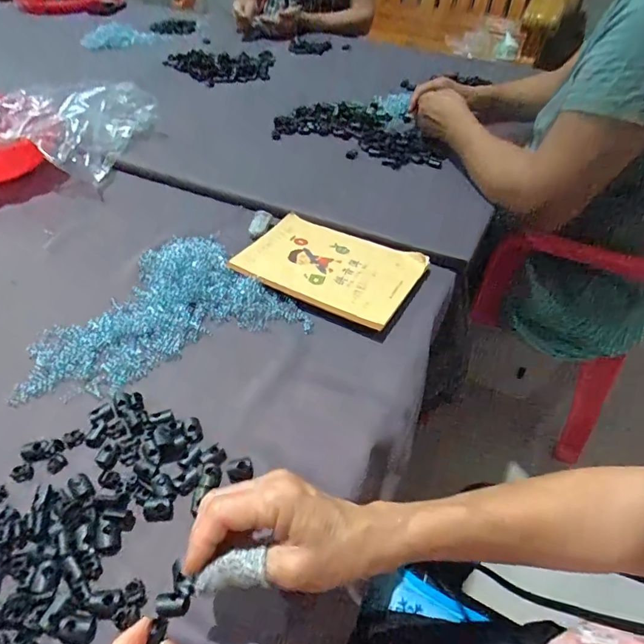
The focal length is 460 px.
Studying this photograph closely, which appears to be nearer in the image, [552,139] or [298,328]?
[298,328]

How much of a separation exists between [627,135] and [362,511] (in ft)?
1.97

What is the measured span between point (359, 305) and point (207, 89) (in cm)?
87.0

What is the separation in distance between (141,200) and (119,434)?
462mm

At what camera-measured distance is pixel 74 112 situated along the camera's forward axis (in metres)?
0.72

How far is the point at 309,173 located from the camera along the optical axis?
4.104ft

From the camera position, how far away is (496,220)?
0.70 meters

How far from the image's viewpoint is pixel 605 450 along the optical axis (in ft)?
4.99

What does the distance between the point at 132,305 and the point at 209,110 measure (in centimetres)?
83.9

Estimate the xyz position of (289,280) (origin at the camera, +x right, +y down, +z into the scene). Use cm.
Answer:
(-3.9, -4.8, 54.4)

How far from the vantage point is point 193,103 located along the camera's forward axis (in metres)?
1.17

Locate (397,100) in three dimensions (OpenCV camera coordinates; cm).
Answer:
(16.0, -46.5, 96.9)

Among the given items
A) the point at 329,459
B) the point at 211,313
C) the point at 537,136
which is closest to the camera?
the point at 329,459

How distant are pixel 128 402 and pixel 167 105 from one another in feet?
3.43

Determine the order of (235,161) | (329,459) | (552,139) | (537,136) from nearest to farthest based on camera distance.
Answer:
(329,459)
(552,139)
(537,136)
(235,161)

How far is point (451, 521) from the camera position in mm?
301

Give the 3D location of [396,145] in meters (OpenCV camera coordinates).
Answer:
(0.127, -0.303, 0.793)

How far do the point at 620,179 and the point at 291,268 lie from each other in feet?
1.62

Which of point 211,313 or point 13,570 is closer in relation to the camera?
point 13,570

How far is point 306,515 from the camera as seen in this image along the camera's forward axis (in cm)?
27.0

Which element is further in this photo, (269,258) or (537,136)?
(537,136)

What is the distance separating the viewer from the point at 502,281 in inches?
31.91

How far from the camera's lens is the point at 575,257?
662 millimetres
